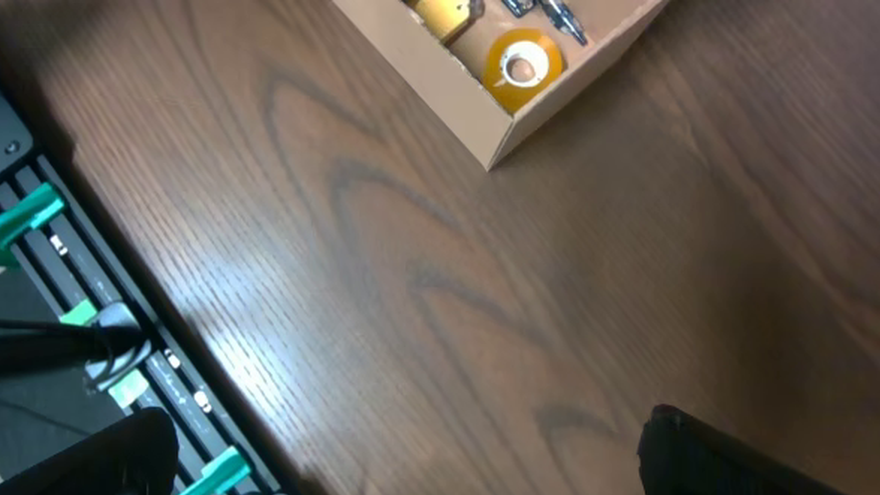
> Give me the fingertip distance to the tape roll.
33.3 cm
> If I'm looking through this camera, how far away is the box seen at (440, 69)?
29.1 cm
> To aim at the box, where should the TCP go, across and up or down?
2.2 cm right and 5.8 cm up
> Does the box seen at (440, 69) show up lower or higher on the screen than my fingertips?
higher
